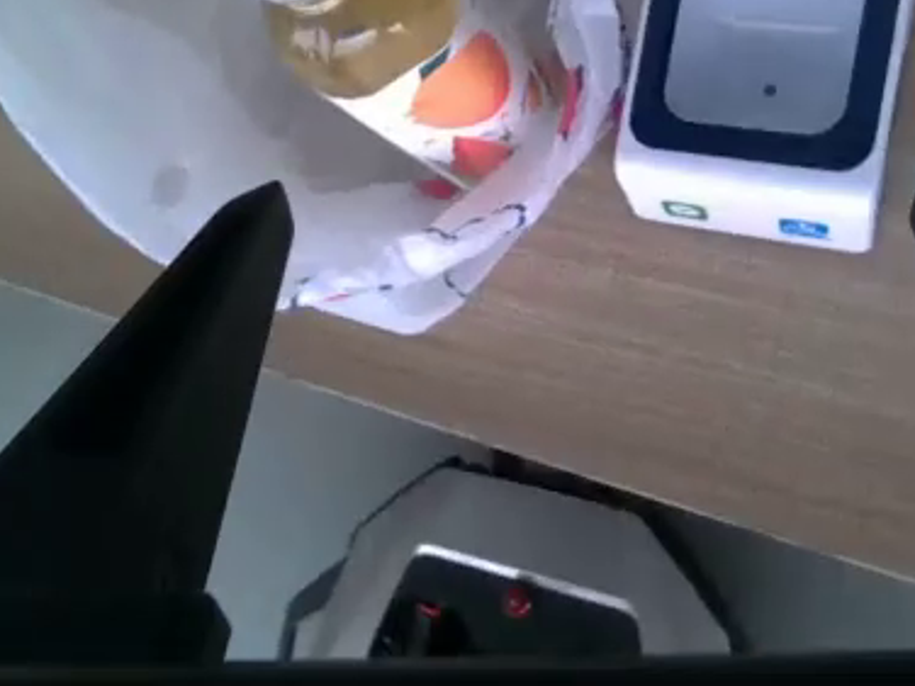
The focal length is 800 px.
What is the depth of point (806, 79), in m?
0.277
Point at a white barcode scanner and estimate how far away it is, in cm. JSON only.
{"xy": [777, 6], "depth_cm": 28.3}
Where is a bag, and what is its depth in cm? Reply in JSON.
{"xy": [108, 27], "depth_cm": 34.5}
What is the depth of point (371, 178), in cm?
38.5
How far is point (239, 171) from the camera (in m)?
0.357
